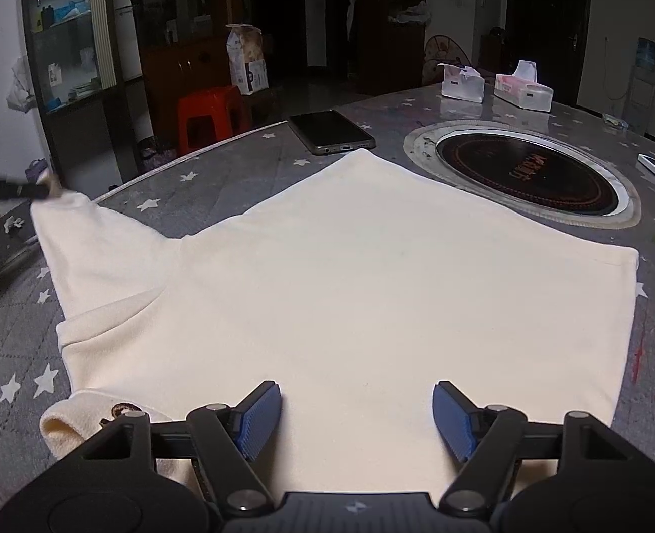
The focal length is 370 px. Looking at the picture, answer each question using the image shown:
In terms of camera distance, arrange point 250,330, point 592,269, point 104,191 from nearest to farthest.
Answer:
1. point 250,330
2. point 592,269
3. point 104,191

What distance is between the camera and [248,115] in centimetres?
204.9

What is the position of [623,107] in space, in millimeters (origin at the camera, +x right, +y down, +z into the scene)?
(3383, -1985, 3047)

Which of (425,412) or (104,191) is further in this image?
(104,191)

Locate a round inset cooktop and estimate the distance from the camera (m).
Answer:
(524,174), 0.382 m

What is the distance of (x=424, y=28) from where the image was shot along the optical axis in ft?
11.437

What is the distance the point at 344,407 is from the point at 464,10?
4384 mm

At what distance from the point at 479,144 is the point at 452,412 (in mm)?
439

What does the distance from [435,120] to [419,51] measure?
3866mm

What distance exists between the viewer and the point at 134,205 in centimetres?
34.6

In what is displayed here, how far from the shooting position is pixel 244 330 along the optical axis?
194 millimetres

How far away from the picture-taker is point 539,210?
0.308m

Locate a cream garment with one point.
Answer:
(381, 280)

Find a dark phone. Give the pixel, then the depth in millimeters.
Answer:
(331, 131), 453 millimeters

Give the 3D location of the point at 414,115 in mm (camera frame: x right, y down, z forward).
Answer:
(135, -244, 554)

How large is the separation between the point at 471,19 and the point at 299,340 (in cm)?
432.4

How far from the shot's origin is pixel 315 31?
14.095ft

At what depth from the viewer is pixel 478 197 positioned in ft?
0.967

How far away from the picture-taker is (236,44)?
187.4 centimetres

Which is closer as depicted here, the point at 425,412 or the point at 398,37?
the point at 425,412
